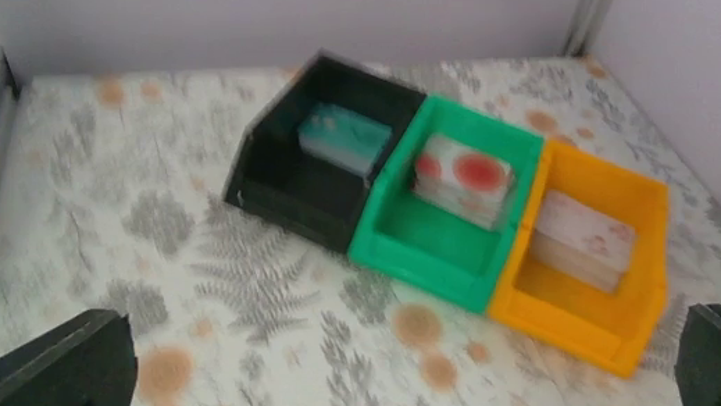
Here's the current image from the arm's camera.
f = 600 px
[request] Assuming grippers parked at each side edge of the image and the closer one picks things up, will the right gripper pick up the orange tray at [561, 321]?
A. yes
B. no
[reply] A. yes
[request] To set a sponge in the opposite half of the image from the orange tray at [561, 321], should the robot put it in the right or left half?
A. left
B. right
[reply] A. left
